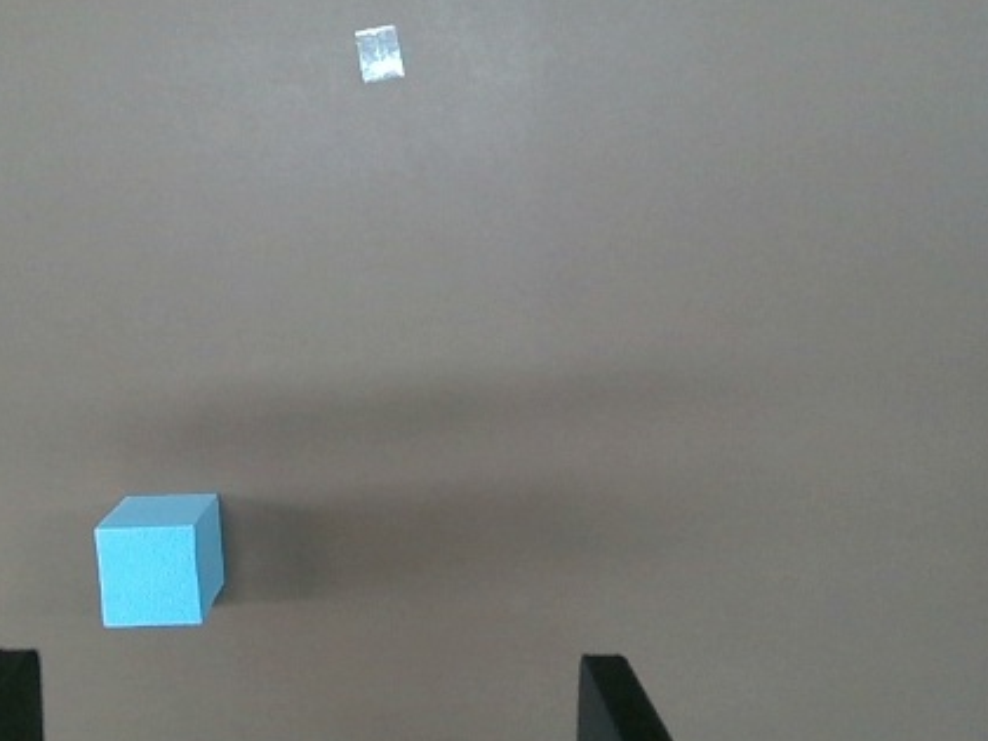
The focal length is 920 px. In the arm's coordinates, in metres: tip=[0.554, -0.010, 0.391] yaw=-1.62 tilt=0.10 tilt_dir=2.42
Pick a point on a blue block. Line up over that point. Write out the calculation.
Blue block: pixel (158, 542)
Spot straight below the gripper: (394, 323)
Offset right in the picture ≈ -0.134 m
Offset up in the picture ≈ -0.114 m
Picture right, in the arm's axes = (cos(yaw), sin(yaw)) = (cos(-1.62), sin(-1.62)) = (-0.049, -0.999)
Picture up, in the arm's axes = (-sin(yaw), cos(yaw)) = (0.999, -0.049)
Move = offset right × picture right + offset up × picture up = -0.134 × (-0.049, -0.999) + (-0.114) × (0.999, -0.049) = (-0.107, 0.139) m
New position = tip + move = (0.554, -0.010) + (-0.107, 0.139) = (0.447, 0.129) m
Length of the move = √((-0.107)² + 0.139²) = 0.175 m
Lined up before the move (within 0.02 m)? 0.175 ≥ 0.02, so no
